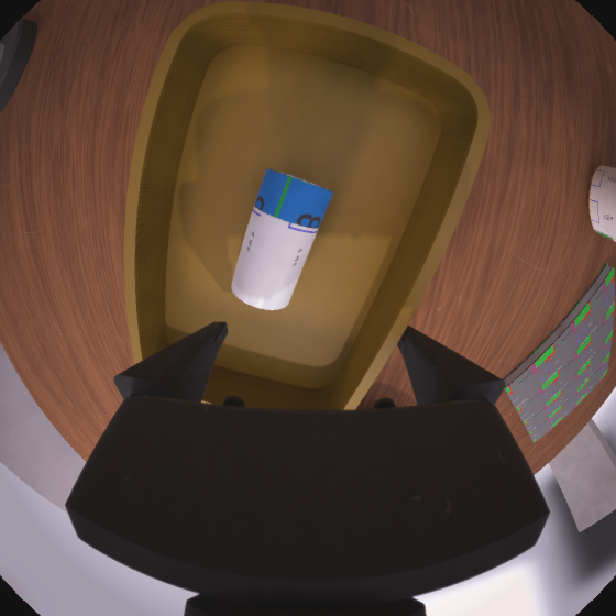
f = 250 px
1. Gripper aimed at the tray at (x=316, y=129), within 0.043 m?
No.
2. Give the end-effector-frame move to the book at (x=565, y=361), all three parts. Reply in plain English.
It needs 0.238 m to the right, 0.052 m down and 0.014 m forward.
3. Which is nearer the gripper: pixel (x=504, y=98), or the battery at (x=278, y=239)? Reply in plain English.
It would be the battery at (x=278, y=239).
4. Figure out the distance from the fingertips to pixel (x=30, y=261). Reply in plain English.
0.225 m from the fingertips.
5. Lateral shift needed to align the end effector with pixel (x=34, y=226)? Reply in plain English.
0.198 m to the left, more or less.
